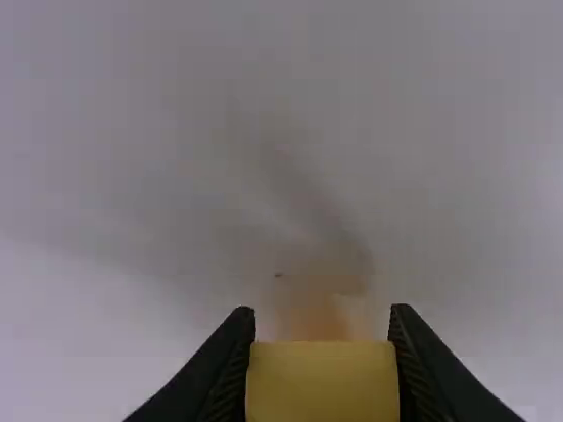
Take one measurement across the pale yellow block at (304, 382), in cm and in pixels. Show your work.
Actual size ~ 3.2 cm
Opposite edges: (247, 382), (397, 382)
Size in pixels = 397 - 247 = 150 px
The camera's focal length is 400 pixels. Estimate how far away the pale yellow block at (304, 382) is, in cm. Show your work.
Distance = focal length * actual size / size in pixels = 400 * 3.2 / 150 = 8.5 cm
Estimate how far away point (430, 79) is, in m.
0.08
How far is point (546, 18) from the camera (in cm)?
7.3
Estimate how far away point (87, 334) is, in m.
0.12
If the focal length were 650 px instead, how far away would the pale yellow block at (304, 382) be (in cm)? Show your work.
Distance = focal length * actual size / size in pixels = 650 * 3.2 / 150 = 13.9 cm
